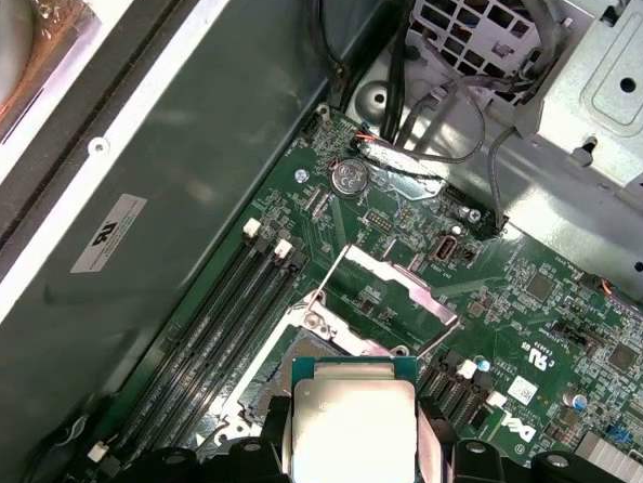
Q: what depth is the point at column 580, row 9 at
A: About 6.6 inches.
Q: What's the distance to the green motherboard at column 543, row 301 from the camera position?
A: About 9.4 inches.
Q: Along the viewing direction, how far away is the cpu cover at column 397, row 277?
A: About 7.4 inches.
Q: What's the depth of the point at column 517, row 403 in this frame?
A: About 9.2 inches.
